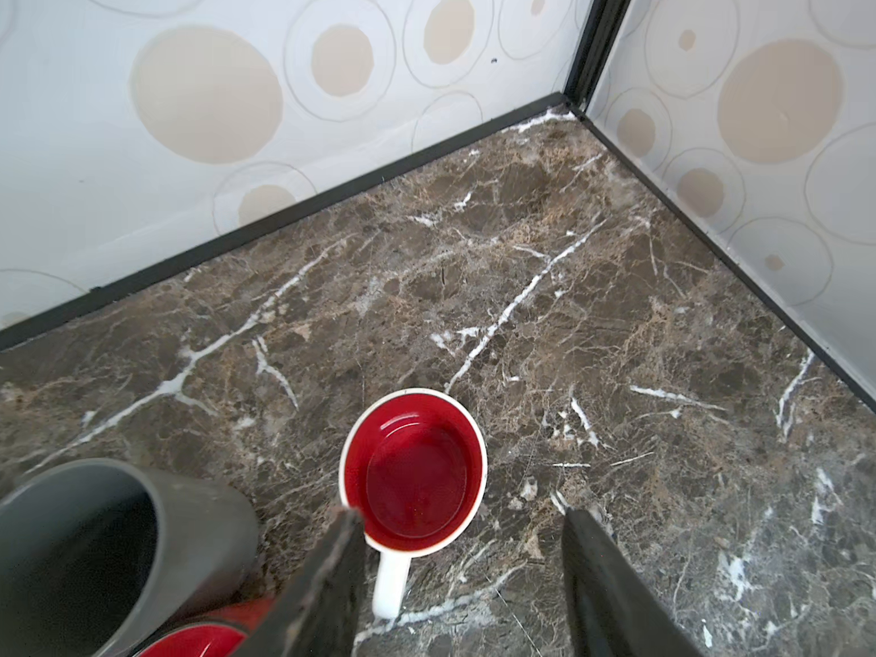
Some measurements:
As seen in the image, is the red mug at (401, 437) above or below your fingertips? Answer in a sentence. The red mug at (401, 437) appears above the fingertips in the image.
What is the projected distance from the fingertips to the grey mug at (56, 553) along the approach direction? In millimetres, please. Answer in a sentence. To be level with the grey mug at (56, 553), the gripper must still advance 57 mm.
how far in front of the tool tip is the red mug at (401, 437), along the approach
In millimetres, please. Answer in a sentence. To be level with the red mug at (401, 437), the gripper must still advance 133 mm.
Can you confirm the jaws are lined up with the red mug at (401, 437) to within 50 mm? No
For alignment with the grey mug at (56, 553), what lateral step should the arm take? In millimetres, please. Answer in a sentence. The TCP must translate sideways to align with the grey mug at (56, 553), by 194 mm left.
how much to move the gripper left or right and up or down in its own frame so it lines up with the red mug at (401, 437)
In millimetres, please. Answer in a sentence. Aligning the claw with the red mug at (401, 437) in the tool frame takes 39 mm left and 94 mm down.
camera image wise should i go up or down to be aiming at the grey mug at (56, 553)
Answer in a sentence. In the camera picture, the jaws need to travel toward the grey mug at (56, 553) by going down.
